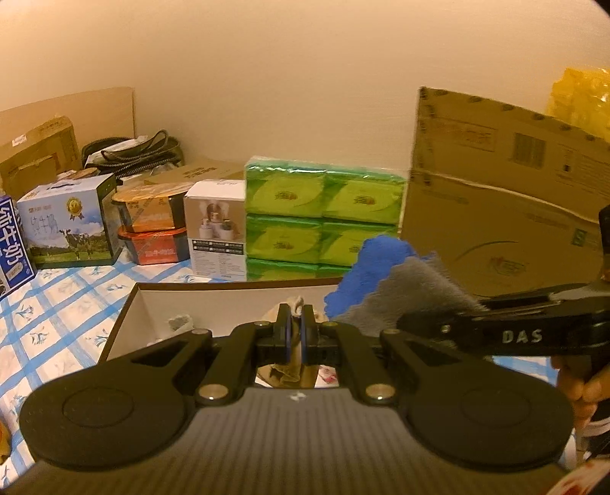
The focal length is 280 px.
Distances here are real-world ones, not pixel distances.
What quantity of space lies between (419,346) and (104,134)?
1736mm

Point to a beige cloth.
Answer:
(288, 371)

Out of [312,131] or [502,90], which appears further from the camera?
[312,131]

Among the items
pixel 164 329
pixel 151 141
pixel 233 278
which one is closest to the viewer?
pixel 164 329

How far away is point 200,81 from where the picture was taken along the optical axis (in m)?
1.115

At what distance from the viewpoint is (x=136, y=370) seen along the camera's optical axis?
0.205 feet

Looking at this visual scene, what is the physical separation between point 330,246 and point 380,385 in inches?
16.89

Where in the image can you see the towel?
(403, 281)

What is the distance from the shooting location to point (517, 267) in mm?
360

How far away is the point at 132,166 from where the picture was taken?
1030 millimetres

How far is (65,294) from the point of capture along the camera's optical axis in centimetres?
47.5

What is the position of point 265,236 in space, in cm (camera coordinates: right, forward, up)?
(-5.6, 49.3, 0.8)

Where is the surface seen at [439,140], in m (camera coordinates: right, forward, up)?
(0.206, 0.359, 0.146)

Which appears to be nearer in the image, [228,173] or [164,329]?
[164,329]

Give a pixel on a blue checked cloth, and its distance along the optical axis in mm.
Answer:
[57,316], 411 mm

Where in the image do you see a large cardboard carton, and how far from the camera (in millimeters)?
[507,198], 334 millimeters

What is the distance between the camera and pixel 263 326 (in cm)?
10.5

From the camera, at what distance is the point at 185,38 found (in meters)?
1.038

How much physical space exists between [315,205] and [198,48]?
1125mm

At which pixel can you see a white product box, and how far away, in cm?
[217,228], 53.1 cm

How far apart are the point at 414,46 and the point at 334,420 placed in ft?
3.317

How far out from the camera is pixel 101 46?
1017mm

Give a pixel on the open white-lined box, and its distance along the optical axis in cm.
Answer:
[160, 300], 37.9 cm
